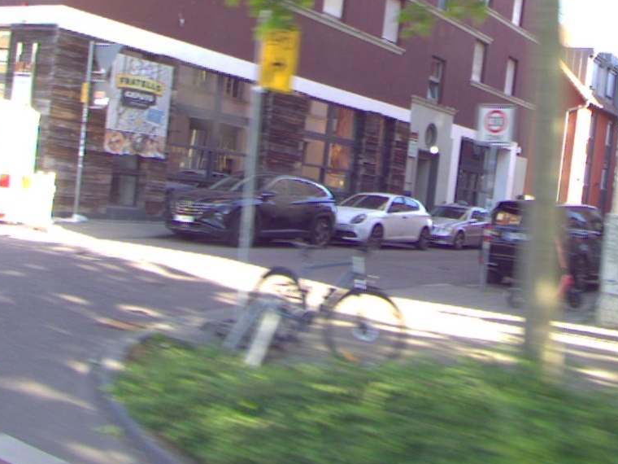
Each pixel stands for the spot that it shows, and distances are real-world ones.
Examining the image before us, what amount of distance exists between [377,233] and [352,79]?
7129mm

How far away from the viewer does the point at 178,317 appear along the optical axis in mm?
9096

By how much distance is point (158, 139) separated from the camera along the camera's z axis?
19.7m

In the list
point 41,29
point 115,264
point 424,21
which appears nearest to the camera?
point 424,21

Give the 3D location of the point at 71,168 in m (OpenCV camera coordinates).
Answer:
(-5.09, -1.35, 17.90)

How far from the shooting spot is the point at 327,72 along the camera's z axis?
2489cm

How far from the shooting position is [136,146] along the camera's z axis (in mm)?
19229

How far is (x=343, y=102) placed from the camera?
2579 cm

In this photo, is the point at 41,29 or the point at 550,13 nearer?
the point at 550,13

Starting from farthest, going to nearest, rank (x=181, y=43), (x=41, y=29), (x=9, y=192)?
(x=181, y=43)
(x=41, y=29)
(x=9, y=192)

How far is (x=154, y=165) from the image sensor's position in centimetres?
1975

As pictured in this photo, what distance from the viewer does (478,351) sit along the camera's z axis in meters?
8.16

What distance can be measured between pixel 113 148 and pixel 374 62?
11211 mm

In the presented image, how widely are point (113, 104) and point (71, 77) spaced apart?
1226mm

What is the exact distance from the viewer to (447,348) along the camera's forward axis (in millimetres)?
8159

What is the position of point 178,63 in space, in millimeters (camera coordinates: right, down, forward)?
(-3156, -3975, 19981)

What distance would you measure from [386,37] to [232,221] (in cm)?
1356

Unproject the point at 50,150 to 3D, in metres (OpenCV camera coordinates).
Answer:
(-5.41, -1.67, 17.46)

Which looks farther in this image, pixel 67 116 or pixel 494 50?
pixel 494 50

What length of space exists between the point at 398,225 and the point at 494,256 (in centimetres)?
660

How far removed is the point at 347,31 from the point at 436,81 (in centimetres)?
714

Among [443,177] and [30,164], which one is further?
[443,177]

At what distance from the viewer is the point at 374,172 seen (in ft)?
90.9
